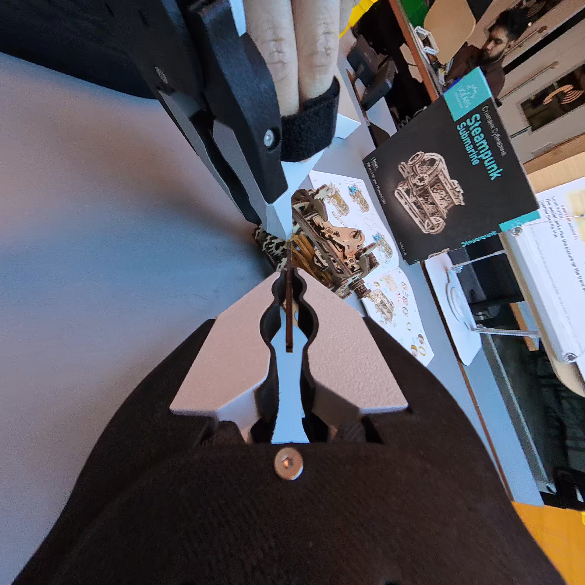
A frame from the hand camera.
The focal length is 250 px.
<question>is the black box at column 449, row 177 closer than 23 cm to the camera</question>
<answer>No</answer>
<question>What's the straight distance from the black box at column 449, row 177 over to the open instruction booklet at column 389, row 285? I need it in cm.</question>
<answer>Around 17.1 cm, point to point.</answer>
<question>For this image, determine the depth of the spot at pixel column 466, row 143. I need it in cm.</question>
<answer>Roughly 32.1 cm from the viewpoint.</answer>
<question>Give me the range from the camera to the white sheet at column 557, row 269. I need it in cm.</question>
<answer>Around 35.3 cm.</answer>
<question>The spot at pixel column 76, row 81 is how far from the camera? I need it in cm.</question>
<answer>The spot at pixel column 76, row 81 sits about 16.2 cm away.</answer>
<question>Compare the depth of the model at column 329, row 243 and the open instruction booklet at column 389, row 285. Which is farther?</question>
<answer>The open instruction booklet is farther.</answer>
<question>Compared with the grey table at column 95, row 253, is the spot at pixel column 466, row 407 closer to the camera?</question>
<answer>No</answer>
